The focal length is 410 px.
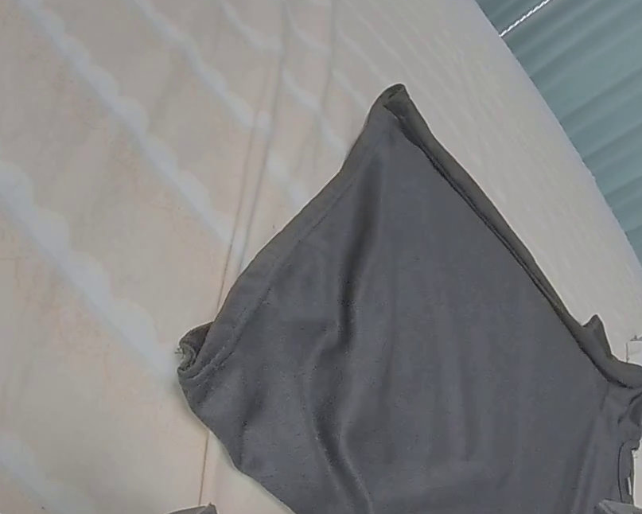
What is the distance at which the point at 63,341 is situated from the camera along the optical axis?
16.4cm

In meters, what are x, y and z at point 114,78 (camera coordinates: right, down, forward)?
(-0.124, -0.106, 0.232)

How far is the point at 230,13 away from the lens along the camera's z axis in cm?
33.0

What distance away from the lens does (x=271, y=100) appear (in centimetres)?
31.1

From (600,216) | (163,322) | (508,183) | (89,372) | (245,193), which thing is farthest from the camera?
(600,216)

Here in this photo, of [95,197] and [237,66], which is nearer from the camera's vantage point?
[95,197]

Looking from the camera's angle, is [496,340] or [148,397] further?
[496,340]

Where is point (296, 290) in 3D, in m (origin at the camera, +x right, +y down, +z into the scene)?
(-0.015, 0.019, 0.241)

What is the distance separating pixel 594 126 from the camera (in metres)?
1.367

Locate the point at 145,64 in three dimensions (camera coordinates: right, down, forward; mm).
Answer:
(-114, -122, 252)

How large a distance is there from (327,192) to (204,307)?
131mm

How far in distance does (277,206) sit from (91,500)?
0.628ft

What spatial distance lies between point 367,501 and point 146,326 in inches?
5.65

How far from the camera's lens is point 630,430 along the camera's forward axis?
0.465 m

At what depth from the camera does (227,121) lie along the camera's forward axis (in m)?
0.274

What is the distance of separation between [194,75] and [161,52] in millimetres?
28

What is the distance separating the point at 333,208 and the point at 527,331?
0.259 meters

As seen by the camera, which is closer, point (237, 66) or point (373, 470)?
point (373, 470)

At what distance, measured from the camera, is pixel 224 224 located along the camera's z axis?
9.43 inches

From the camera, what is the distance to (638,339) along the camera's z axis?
69.4 cm

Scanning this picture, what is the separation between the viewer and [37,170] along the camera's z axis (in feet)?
0.606

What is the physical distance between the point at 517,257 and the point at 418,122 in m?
0.195

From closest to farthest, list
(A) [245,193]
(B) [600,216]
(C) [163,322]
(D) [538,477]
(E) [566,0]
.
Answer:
1. (C) [163,322]
2. (A) [245,193]
3. (D) [538,477]
4. (B) [600,216]
5. (E) [566,0]
